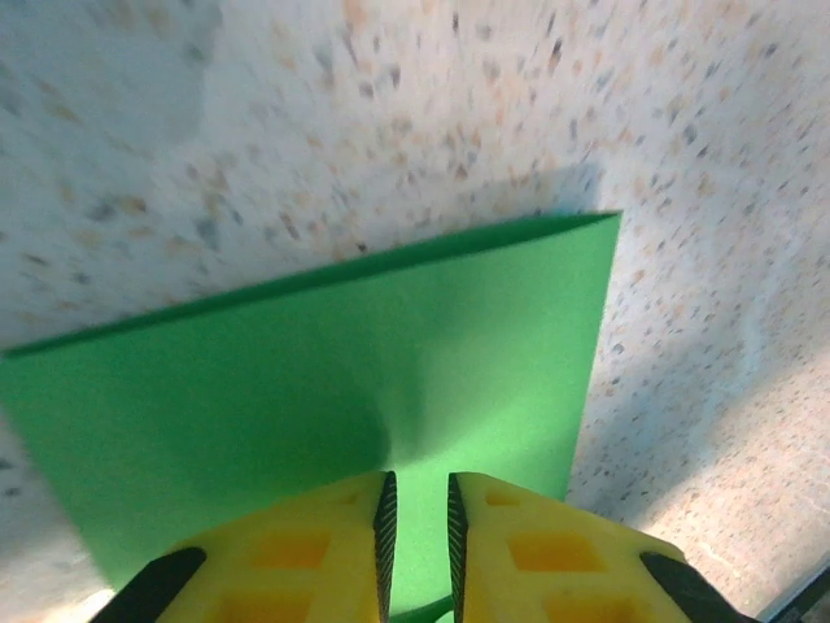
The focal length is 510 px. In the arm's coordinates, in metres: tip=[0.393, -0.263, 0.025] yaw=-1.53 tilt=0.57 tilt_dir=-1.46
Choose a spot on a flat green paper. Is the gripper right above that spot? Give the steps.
Flat green paper: pixel (324, 352)
Going straight down, the gripper lands at: (398, 468)
Offset right in the picture ≈ -0.013 m
Offset up in the picture ≈ 0.031 m
Picture right, in the arm's axes = (cos(yaw), sin(yaw)) = (cos(-1.53), sin(-1.53)) = (0.041, -0.999)
Picture up, in the arm's axes = (-sin(yaw), cos(yaw)) = (0.999, 0.041)
Move = offset right · picture right + offset up · picture up = -0.013 · (0.041, -0.999) + 0.031 · (0.999, 0.041) = (0.030, 0.014) m
Goal = tip + move = (0.393, -0.263) + (0.030, 0.014) = (0.423, -0.249) m
Length of the move = √(0.030² + 0.014²) = 0.033 m
Lined up (within 0.02 m)? 0.033 ≥ 0.02, so no
